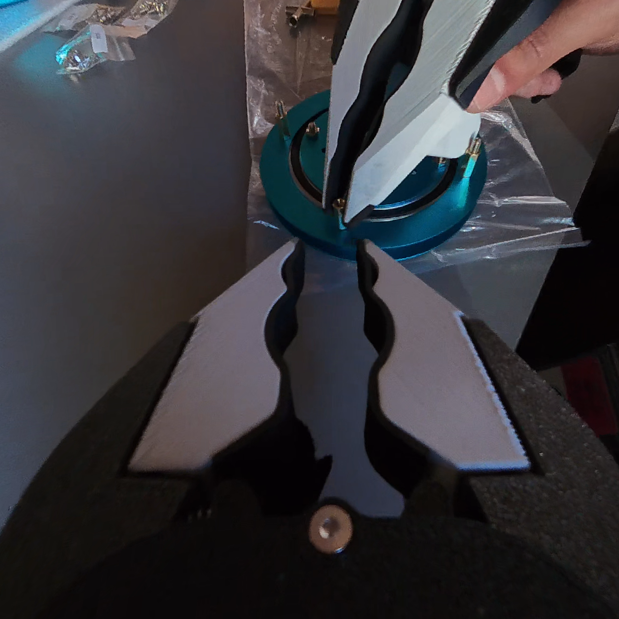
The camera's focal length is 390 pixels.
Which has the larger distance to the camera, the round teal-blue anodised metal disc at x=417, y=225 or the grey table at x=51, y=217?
grey table
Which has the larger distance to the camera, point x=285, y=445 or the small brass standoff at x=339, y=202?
small brass standoff at x=339, y=202
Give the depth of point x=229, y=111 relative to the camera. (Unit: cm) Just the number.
26.1
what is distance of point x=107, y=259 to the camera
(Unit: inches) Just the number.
8.6
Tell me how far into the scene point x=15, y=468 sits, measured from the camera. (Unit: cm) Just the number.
17.9
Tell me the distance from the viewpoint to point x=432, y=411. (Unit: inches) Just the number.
2.8
